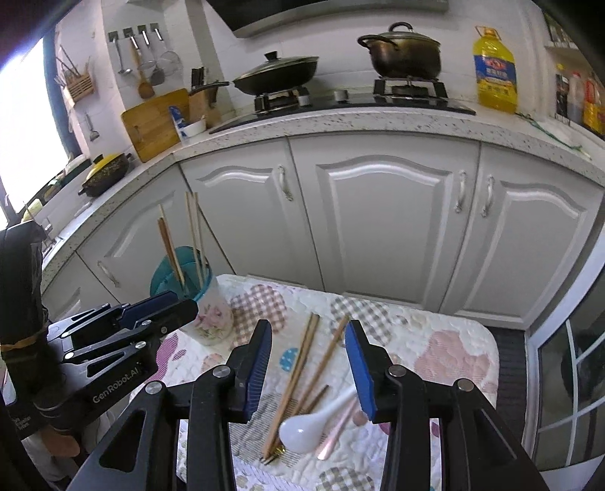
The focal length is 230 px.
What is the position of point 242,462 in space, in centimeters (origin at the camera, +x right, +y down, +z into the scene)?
(-8.5, 26.3, 22.5)

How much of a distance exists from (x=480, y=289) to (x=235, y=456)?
770mm

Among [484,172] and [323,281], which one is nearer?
[484,172]

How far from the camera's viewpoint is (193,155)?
0.606m

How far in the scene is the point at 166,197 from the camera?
672 millimetres

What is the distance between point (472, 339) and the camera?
0.278 metres

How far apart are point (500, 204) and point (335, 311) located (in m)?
0.464

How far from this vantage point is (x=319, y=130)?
0.437m

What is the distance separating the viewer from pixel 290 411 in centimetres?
27.5

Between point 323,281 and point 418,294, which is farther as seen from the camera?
point 323,281

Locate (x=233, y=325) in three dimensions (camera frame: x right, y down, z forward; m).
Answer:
(-0.131, 0.104, 0.403)

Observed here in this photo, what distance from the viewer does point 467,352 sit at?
0.266m

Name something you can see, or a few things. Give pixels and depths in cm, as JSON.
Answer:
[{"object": "patterned cloth", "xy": [454, 340], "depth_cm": 28.7}, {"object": "white ceramic spoon", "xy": [314, 423], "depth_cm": 25.5}, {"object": "pink-handled utensil", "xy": [338, 427], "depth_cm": 24.7}]

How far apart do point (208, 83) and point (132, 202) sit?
690mm

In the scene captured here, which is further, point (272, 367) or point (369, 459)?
point (272, 367)

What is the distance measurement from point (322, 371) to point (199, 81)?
3.932 feet

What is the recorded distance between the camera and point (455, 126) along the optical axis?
312 millimetres

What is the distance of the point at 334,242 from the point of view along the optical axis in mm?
700
